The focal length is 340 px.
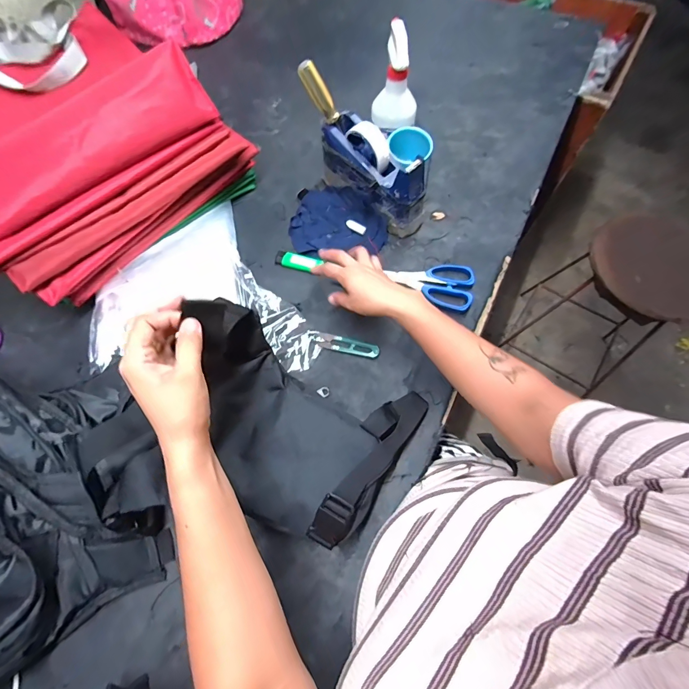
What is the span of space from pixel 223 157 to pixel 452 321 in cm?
45.6

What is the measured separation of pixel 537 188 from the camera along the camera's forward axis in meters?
0.624

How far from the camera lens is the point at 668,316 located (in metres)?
0.804

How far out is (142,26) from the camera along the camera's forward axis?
30.84 inches

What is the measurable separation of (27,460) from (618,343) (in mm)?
1752

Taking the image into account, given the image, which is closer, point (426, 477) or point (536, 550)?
point (536, 550)

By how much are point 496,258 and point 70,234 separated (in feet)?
2.108

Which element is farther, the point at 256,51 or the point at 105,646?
the point at 256,51

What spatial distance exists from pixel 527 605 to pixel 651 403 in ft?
4.760

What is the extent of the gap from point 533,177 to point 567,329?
1057 mm

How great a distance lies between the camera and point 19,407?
0.416 meters

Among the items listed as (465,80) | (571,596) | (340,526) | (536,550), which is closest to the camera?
(571,596)

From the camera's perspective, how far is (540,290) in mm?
1342

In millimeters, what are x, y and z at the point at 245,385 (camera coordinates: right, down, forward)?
(-123, 51, 422)

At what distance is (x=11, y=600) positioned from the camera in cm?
33.6

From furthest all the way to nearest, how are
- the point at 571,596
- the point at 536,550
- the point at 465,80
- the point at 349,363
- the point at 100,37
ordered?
the point at 465,80, the point at 100,37, the point at 349,363, the point at 536,550, the point at 571,596

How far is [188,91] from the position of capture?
0.503 m

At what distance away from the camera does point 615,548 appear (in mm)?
190

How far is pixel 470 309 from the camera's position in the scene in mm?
526

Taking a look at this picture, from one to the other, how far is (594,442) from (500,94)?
810mm

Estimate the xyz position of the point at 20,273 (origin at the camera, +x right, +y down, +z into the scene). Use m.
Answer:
(-0.433, -0.095, 0.456)

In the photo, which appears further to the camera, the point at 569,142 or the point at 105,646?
the point at 569,142

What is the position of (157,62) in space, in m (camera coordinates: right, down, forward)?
(-0.262, -0.396, 0.478)
